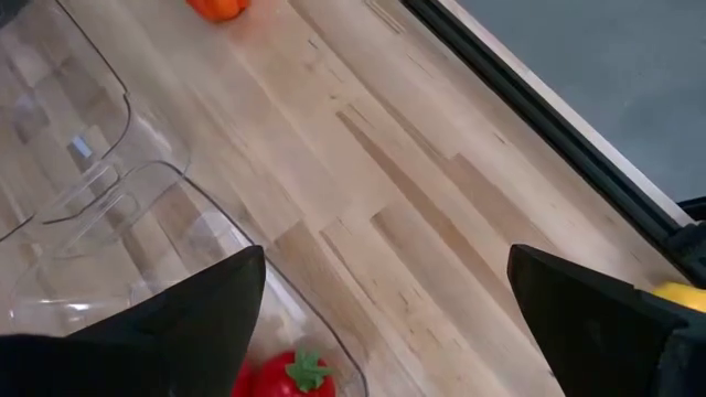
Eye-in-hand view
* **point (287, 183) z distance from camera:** 37.6 centimeters
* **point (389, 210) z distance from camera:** 35.7 centimeters
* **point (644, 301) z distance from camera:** 6.9 centimeters
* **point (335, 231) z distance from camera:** 36.0 centimeters
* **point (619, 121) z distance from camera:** 115.6 centimeters
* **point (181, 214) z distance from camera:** 38.3 centimeters
